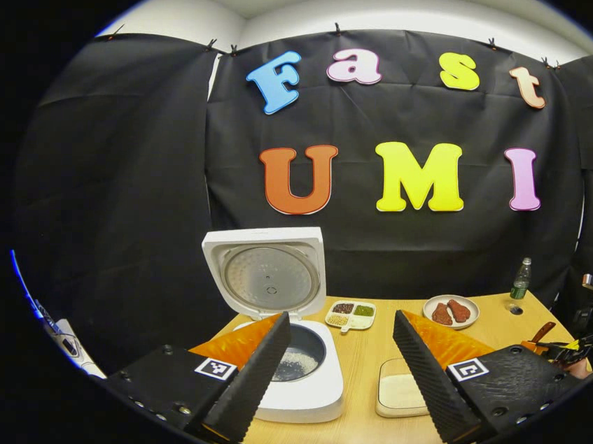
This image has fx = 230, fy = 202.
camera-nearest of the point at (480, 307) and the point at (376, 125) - the point at (480, 307)
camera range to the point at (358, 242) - 82 centimeters
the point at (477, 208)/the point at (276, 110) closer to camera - the point at (477, 208)
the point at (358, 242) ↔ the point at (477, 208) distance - 50 centimeters
